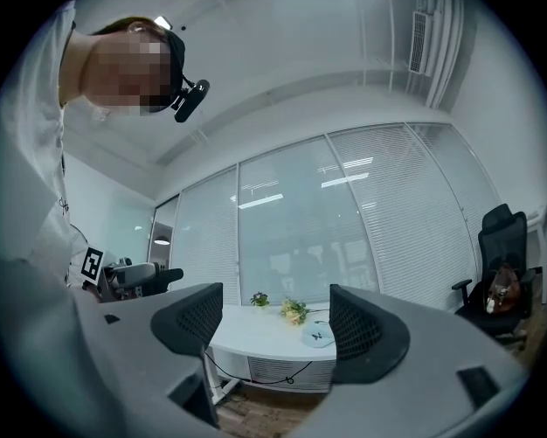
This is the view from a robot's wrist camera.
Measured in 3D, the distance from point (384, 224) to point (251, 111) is 2.52 metres.
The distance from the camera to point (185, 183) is 1.83 metres.
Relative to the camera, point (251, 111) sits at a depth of 1.92 metres.
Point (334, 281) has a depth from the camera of 0.84 metres.
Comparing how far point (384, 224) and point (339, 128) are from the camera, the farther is point (339, 128).
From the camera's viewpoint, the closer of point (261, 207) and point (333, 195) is point (333, 195).
